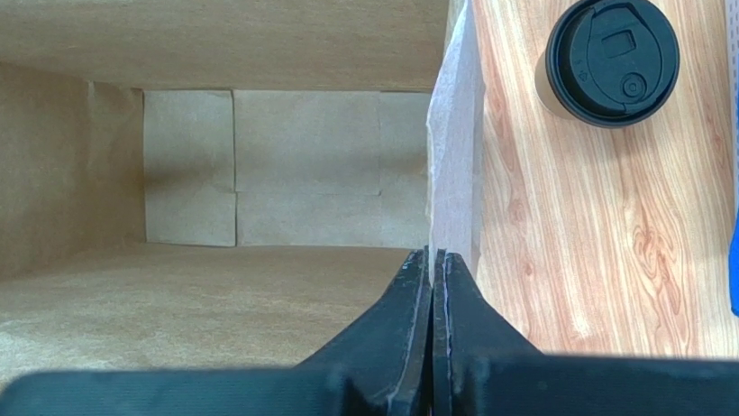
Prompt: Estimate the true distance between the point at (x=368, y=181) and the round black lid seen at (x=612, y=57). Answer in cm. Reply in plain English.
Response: My estimate is 19 cm.

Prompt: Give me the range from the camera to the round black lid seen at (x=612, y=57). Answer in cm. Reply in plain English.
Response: 35 cm from the camera.

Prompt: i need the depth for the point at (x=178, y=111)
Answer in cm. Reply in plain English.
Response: Its depth is about 45 cm.

